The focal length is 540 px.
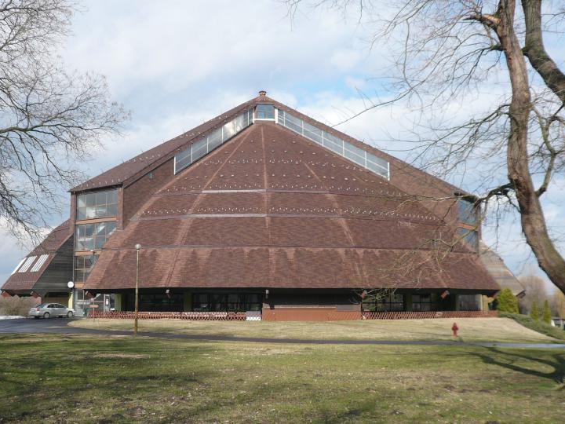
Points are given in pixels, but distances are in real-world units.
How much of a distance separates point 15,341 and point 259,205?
91.0 ft

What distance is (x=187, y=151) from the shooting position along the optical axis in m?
57.7

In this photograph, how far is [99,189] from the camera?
53.6 metres

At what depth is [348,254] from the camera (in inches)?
1780

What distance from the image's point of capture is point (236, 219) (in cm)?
4724

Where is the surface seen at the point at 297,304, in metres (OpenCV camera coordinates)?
(1.18, 7.52, 44.44)

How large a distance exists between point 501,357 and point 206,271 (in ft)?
88.1

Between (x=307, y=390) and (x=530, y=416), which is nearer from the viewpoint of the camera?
(x=530, y=416)

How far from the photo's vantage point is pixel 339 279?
43065 millimetres

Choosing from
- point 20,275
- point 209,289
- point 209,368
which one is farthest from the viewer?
point 20,275

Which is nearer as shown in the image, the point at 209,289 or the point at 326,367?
the point at 326,367

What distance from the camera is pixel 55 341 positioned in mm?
22429

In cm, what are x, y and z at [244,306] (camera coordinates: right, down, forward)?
(-322, 798, 4588)

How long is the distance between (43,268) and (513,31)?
164 feet

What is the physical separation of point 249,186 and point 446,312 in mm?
20856

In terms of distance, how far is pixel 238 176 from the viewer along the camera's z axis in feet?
171

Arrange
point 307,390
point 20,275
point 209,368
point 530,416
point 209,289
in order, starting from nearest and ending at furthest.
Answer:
point 530,416 < point 307,390 < point 209,368 < point 209,289 < point 20,275

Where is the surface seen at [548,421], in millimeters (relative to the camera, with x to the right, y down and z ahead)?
(4883, 3834, 10074)

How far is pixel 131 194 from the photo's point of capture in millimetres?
51914

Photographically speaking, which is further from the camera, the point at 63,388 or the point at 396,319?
the point at 396,319

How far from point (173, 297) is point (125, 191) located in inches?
467

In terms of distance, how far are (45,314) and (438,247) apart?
1726 inches

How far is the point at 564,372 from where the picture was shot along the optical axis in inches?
631
